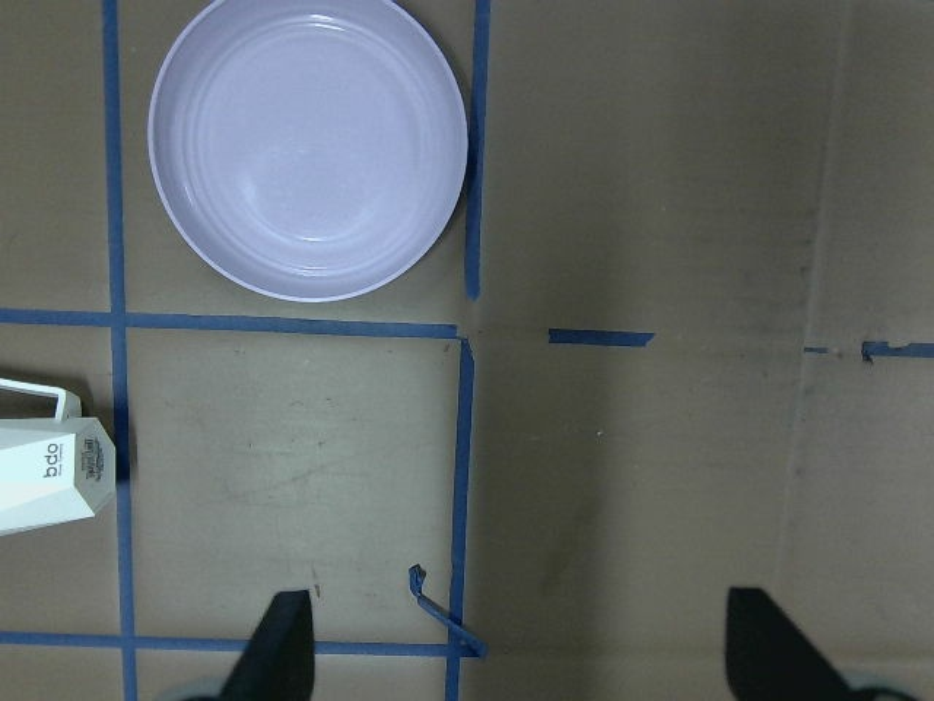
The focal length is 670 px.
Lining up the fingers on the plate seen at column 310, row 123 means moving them 11.8 centimeters to the left and 17.7 centimeters up.
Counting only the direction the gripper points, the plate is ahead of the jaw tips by 30.1 centimeters.
